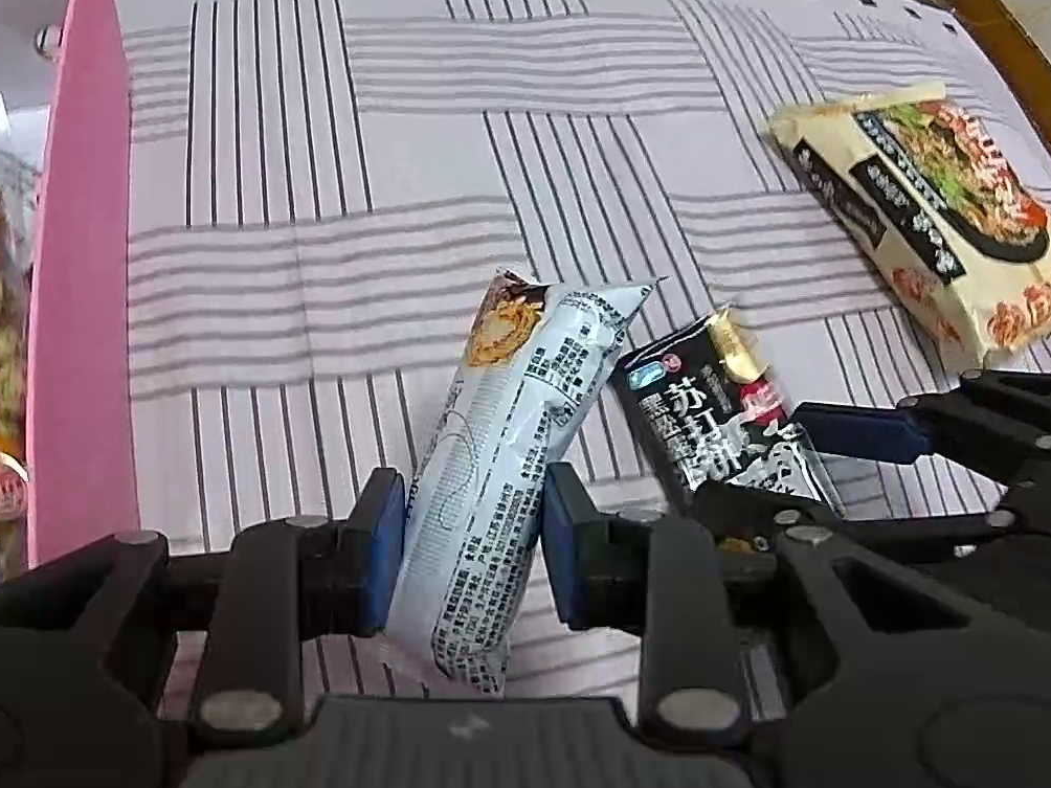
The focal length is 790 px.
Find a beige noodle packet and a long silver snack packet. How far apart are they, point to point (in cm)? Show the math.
Beige noodle packet: pixel (936, 222), depth ≈ 32.7 cm
Long silver snack packet: pixel (507, 464), depth ≈ 14.3 cm
Difference across the image ≈ 23.0 cm
Depth difference = 32.7 − 14.3 = 18.4 cm
Distance = √(difference across the image² + depth difference²) = √(23.0² + 18.4²) = 29.5 cm
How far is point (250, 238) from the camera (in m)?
0.306
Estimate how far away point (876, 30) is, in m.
0.477
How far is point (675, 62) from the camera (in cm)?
41.0
